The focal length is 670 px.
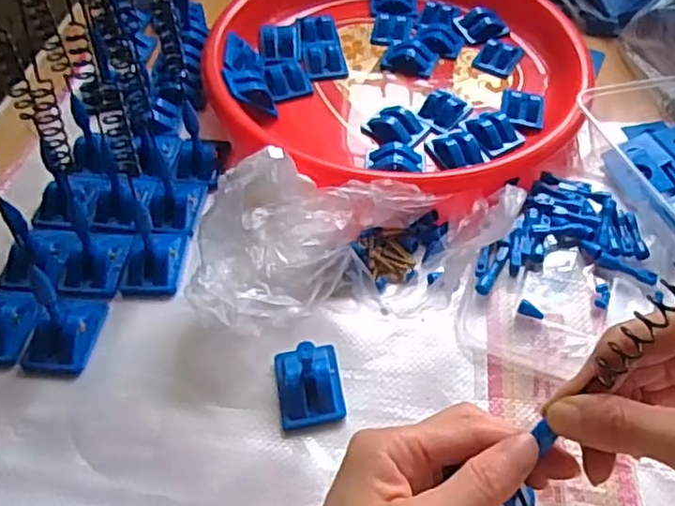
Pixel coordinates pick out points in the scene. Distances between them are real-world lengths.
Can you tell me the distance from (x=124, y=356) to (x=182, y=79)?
0.239 meters

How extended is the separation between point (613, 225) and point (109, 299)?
12.77 inches

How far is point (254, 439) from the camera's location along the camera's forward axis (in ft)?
1.198

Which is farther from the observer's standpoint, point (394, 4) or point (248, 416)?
point (394, 4)

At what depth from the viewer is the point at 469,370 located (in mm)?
384

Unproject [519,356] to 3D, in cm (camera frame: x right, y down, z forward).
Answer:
(10.6, 6.0, 38.8)

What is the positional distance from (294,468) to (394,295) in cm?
11.8

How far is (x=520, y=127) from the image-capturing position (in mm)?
505

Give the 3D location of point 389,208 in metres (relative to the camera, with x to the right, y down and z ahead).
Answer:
(0.033, -0.028, 0.418)

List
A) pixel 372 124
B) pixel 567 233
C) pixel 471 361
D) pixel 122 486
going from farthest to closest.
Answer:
1. pixel 372 124
2. pixel 567 233
3. pixel 471 361
4. pixel 122 486

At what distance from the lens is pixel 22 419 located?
37.8cm

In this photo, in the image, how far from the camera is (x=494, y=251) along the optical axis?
0.422 metres

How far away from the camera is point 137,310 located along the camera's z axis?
0.418 meters

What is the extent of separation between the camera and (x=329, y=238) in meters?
0.409

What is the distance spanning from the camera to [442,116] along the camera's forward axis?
50.9 cm

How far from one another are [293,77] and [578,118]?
0.739ft

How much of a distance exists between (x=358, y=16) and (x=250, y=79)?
0.156 meters

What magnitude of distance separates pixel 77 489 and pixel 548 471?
225 mm

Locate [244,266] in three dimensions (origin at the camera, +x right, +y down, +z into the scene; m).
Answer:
(-0.053, 0.007, 0.396)

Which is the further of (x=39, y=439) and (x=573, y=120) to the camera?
(x=573, y=120)

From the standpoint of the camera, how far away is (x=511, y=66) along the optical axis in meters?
0.551

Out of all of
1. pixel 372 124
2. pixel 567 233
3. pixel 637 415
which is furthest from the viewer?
pixel 372 124

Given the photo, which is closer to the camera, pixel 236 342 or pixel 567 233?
pixel 236 342
